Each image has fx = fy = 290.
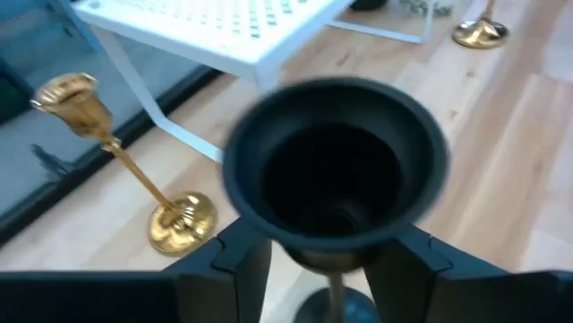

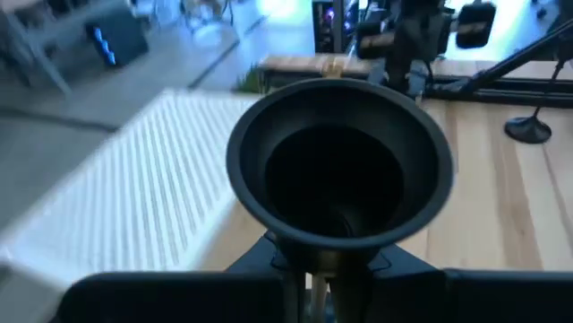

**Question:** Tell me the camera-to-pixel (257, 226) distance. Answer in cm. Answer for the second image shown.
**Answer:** Approximately 47.5 cm.

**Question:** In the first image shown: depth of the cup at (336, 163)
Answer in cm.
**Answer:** Depth: 8.5 cm.

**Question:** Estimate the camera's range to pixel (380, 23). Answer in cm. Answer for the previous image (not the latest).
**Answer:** Pixel (380, 23) sits about 46.7 cm away.

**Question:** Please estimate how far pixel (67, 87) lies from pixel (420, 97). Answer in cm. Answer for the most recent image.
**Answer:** 334.0 cm

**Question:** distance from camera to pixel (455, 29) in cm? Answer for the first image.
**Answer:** Around 42.2 cm.

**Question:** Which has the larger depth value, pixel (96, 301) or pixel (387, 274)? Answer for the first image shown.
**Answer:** Pixel (387, 274) sits farther back.

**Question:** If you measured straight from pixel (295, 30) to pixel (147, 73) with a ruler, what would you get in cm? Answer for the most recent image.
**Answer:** About 157.0 cm, straight-line.

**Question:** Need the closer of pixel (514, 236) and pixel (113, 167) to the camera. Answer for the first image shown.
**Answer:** Pixel (514, 236) is nearer the lens.

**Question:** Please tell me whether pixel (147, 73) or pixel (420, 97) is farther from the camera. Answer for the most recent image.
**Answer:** I'd go with pixel (147, 73).

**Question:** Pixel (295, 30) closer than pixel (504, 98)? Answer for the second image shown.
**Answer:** No.

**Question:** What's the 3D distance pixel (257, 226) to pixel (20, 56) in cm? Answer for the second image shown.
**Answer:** The distance is about 383.3 cm.

